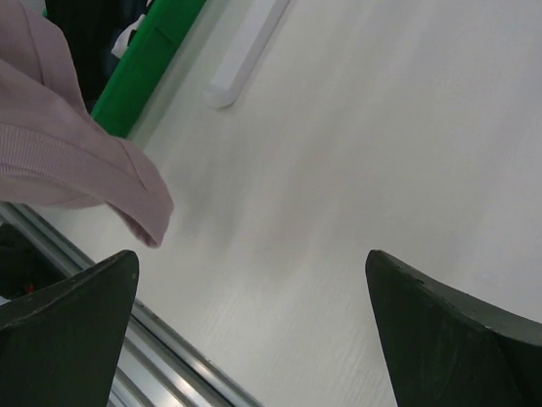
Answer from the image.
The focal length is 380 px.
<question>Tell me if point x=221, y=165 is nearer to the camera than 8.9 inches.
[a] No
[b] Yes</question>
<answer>[a]</answer>
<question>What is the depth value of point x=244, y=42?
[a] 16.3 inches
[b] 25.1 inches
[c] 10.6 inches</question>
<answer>[a]</answer>
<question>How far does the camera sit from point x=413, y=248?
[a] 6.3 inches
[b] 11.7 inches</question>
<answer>[b]</answer>
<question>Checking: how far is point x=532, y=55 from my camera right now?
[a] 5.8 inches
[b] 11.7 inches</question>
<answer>[b]</answer>
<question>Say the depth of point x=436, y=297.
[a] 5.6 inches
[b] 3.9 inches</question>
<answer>[b]</answer>
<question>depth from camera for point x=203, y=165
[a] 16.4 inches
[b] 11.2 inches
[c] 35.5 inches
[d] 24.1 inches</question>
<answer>[a]</answer>
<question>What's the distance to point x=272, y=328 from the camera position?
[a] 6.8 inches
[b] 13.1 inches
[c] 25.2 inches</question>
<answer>[b]</answer>
